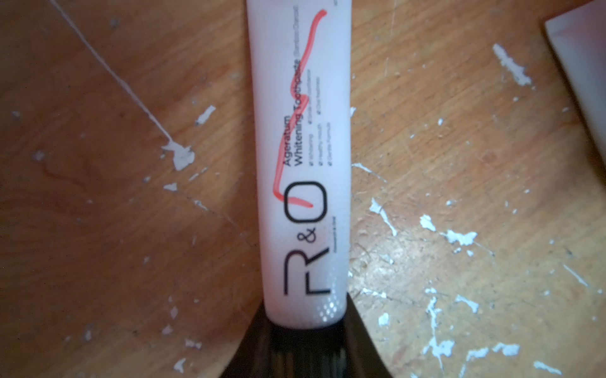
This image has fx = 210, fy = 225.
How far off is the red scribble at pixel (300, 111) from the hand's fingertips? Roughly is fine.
8 cm
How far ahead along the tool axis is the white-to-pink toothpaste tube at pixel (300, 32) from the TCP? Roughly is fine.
3 cm
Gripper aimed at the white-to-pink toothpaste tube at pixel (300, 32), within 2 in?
nope
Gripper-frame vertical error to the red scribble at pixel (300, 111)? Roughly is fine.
up: 8 cm
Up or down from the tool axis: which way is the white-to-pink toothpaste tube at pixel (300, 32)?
up
